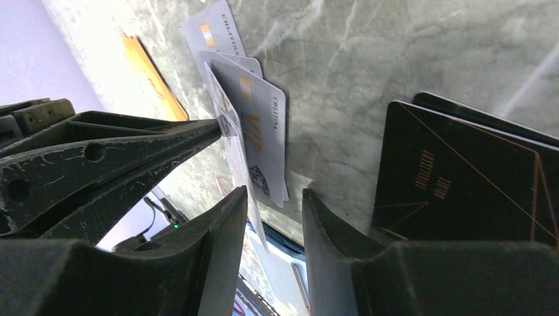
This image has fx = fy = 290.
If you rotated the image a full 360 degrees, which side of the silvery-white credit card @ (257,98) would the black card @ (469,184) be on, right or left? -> Right.
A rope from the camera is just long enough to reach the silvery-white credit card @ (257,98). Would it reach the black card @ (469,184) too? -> Yes.
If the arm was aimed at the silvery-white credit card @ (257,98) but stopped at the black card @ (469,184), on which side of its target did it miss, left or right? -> Right.
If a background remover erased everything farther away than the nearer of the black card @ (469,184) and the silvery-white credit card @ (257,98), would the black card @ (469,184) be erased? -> No.
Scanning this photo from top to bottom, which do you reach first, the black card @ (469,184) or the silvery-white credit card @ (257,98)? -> The silvery-white credit card.
